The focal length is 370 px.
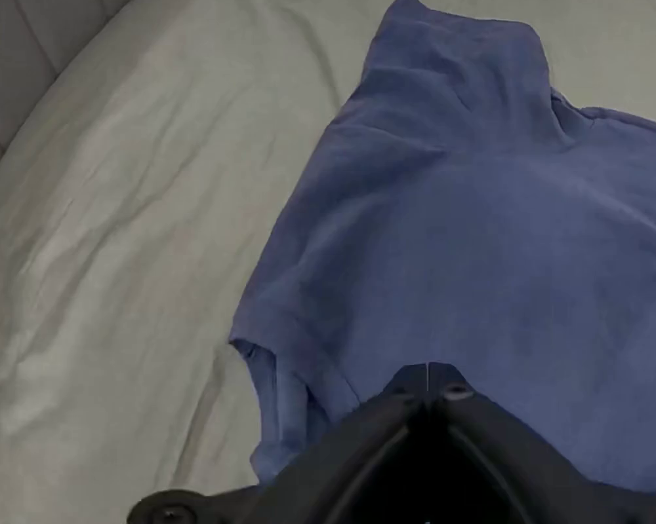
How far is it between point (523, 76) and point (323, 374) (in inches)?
10.09

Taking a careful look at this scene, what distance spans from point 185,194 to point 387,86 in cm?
16.9

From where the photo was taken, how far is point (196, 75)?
13.05 inches

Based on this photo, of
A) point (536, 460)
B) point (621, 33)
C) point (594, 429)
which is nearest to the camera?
point (536, 460)

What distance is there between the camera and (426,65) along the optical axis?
0.261 meters

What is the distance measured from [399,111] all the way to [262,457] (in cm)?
23.1

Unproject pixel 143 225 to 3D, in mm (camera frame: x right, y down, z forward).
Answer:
(-136, -22, 258)

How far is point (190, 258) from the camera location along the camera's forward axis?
237 millimetres

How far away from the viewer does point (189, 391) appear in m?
0.200

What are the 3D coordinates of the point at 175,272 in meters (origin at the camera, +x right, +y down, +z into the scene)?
(-0.100, 0.009, 0.235)

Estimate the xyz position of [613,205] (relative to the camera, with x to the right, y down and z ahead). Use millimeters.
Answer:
(178, -32, 184)

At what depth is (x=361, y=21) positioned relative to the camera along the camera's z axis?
0.326 meters

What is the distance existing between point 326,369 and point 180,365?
0.289 ft

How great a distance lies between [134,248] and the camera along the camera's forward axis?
251mm

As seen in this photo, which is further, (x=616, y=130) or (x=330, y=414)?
(x=616, y=130)

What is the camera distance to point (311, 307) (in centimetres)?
19.6

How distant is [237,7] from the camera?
393 millimetres

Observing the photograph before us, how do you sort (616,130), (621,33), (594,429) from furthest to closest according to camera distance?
(621,33) → (616,130) → (594,429)

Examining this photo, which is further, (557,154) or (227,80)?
(227,80)

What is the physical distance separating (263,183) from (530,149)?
0.185 m

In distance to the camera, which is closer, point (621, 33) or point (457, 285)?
point (457, 285)

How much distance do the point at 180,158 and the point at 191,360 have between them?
0.158 meters

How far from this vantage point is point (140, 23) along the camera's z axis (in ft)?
1.470
